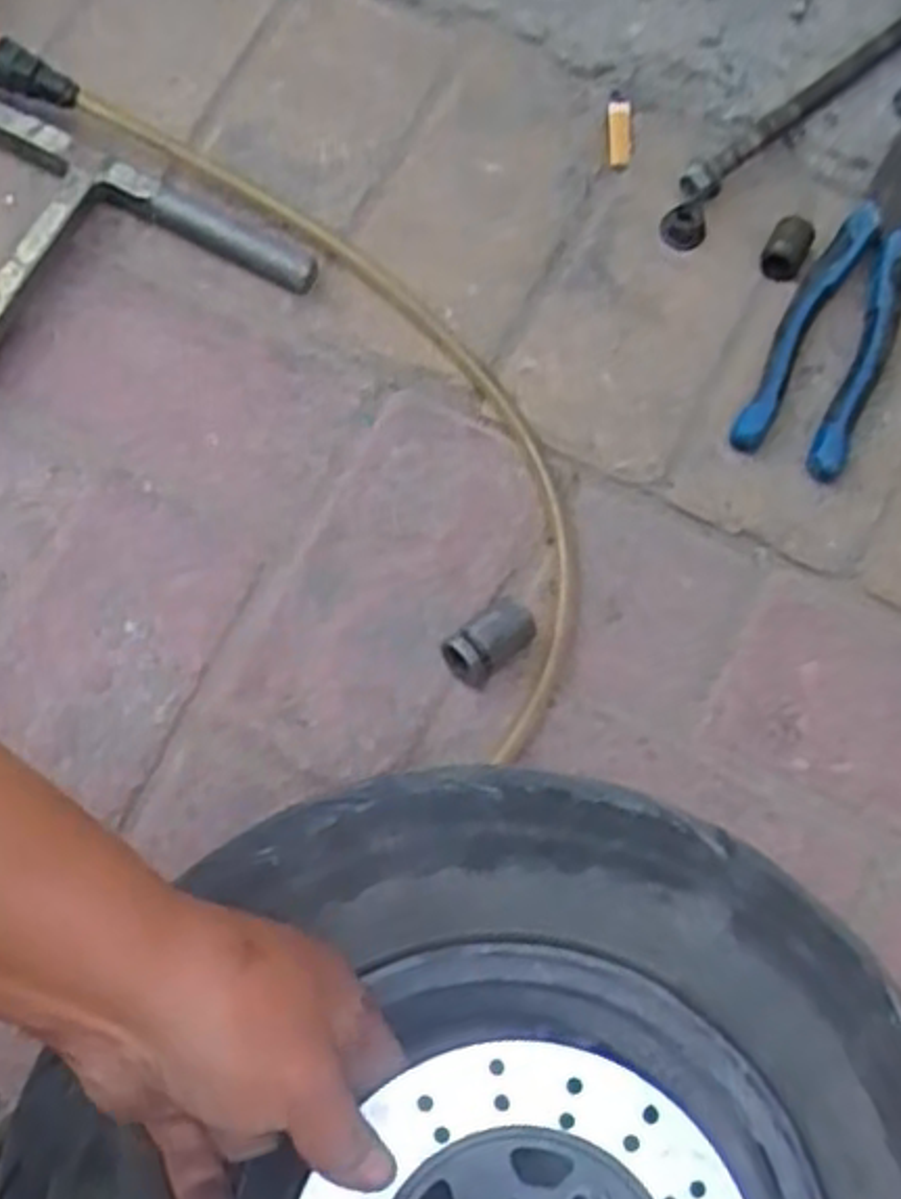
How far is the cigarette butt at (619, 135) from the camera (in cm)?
62.0
